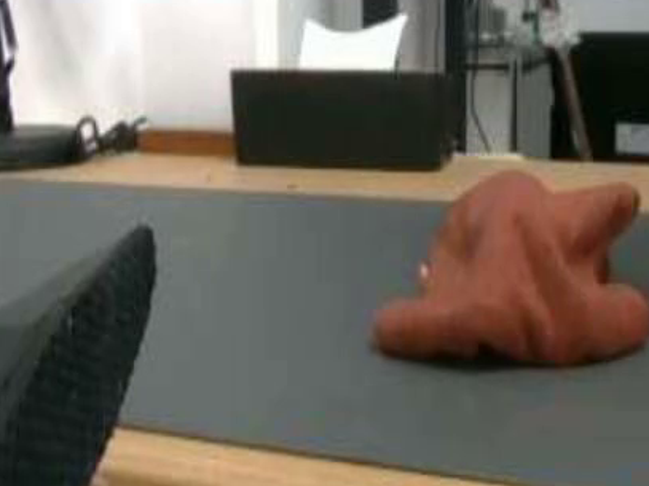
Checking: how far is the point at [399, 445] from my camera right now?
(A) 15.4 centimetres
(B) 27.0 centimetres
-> (B)
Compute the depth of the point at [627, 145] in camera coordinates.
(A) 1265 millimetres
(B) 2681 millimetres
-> (B)
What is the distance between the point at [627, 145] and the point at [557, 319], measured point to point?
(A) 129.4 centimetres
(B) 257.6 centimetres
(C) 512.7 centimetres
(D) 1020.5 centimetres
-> (B)
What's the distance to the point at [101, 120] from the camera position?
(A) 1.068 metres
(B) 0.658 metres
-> (A)
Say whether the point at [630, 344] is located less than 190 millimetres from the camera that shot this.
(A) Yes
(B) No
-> (B)
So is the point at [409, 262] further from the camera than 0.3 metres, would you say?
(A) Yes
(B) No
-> (A)
